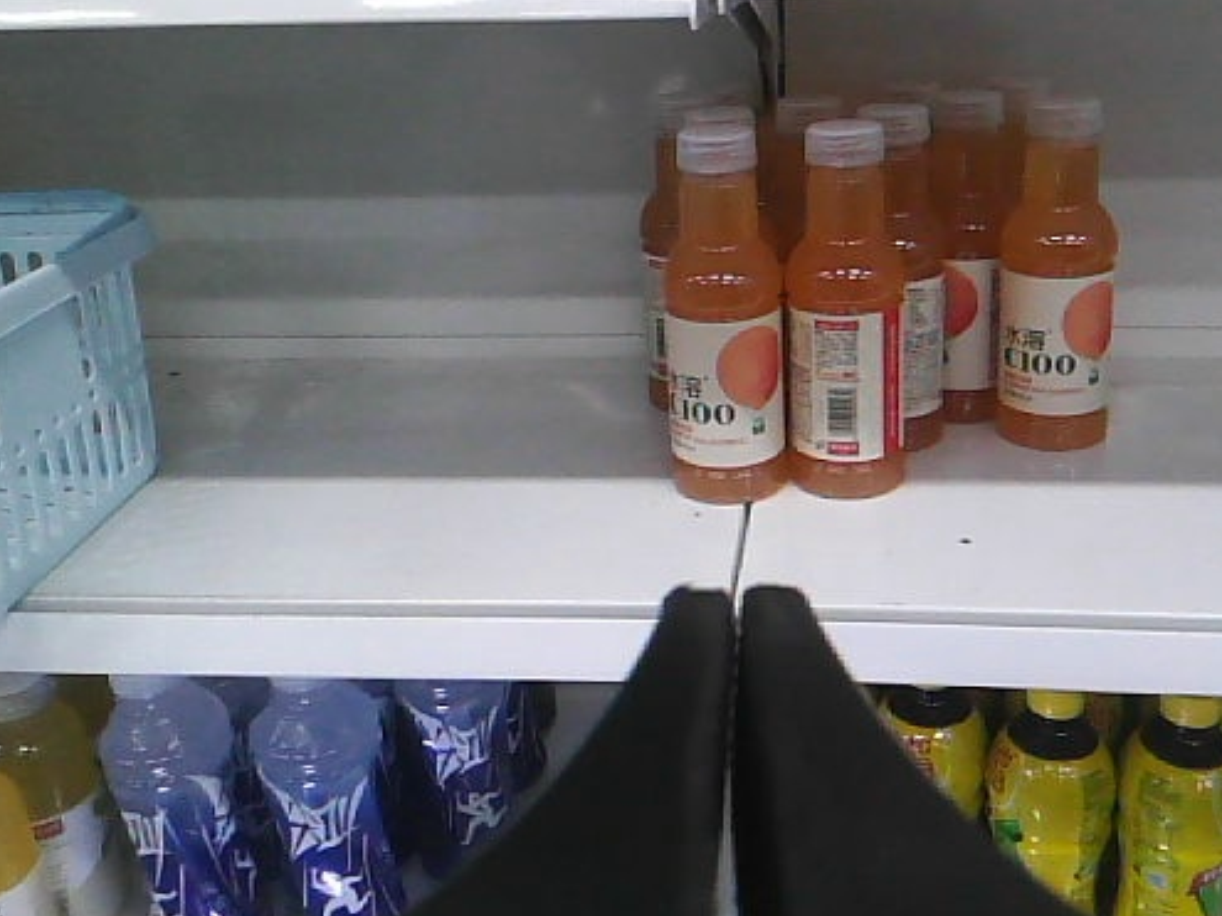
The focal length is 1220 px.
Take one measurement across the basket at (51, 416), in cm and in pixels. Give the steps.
Real span ≈ 21.0 cm
Opposite edges: (51, 193), (51, 569)
Span in the image = 569 - 193 = 376 px
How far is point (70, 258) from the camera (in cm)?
59.7
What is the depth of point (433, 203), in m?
0.869
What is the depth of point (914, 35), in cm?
80.4
